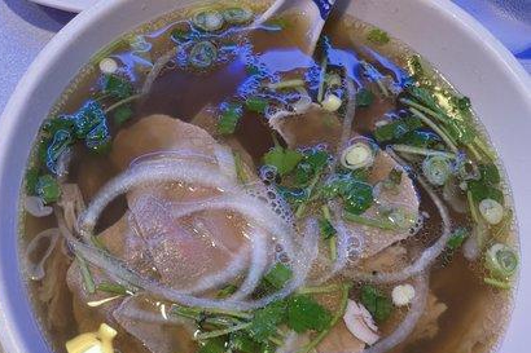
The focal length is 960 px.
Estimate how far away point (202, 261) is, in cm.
38.5
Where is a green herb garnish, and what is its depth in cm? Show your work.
Location: (267, 321)
Endpoints: (251, 338), (284, 300)
Apparent size = sqrt((284 - 251)**2 + (338 - 300)**2) = 50 px
True size ~ 1.9 cm
Depth = focal length * true size / apparent size = 960 * 1.9 / 50 = 36.5 cm
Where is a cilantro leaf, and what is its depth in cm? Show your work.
Location: (307, 314)
Endpoints: (289, 307), (329, 323)
Apparent size = sqrt((329 - 289)**2 + (323 - 307)**2) = 43 px
True size ~ 1.7 cm
Depth = focal length * true size / apparent size = 960 * 1.7 / 43 = 38.0 cm
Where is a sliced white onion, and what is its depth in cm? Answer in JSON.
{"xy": [384, 342], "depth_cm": 38.7}
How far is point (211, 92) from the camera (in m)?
0.414
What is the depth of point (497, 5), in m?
0.451
